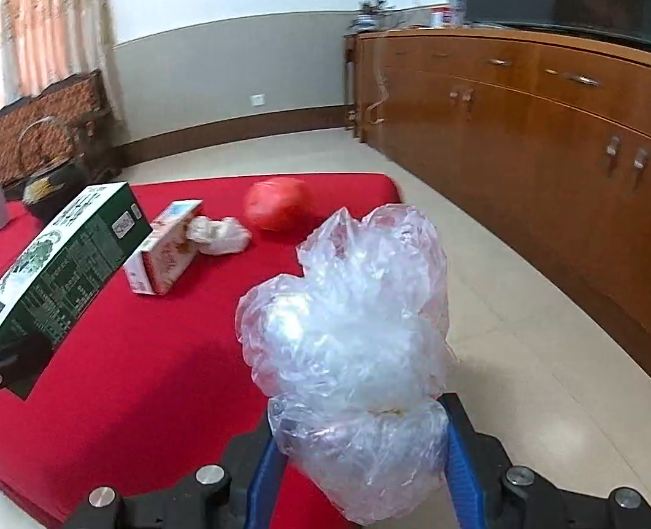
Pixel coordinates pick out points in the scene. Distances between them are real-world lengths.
Operator: How far is it from the spot at pixel (115, 391) over to the spot at pixel (404, 74)?
Robot: 185.4 cm
Operator: In this picture, how far from the camera is the spot at pixel (115, 391)?
Robot: 23.4 cm
Operator: dist the spot at pixel (120, 401) to the spot at pixel (367, 483)?
Robot: 21.5 cm
Operator: Can you estimate how far the spot at pixel (401, 335) is from the spot at pixel (262, 243)?
Robot: 31.7 cm
Operator: Compared to the spot at pixel (367, 483), how much farther from the lens is the spot at pixel (404, 74)?
Robot: 159.1 cm
Operator: Could you estimate how far the spot at pixel (401, 335) is from the camera?
Robot: 9.4 cm
